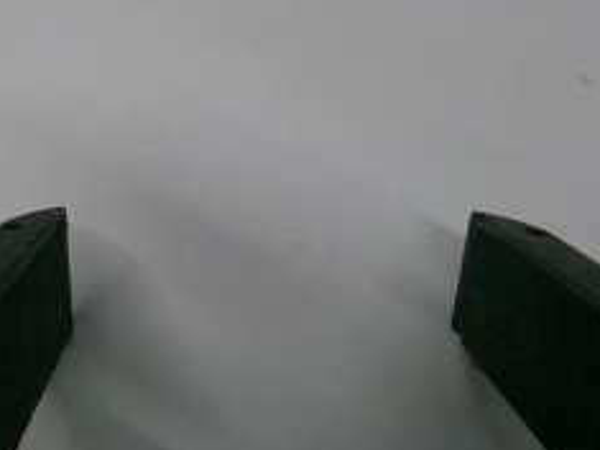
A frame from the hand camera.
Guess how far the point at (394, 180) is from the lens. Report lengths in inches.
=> Approximately 4.8in.
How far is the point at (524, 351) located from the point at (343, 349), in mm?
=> Approximately 33mm.
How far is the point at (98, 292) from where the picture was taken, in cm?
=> Approximately 10.1cm.
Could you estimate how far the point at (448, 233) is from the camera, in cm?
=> Approximately 11.9cm.
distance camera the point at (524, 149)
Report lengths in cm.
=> Approximately 13.1cm.
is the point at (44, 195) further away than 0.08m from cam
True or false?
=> True.
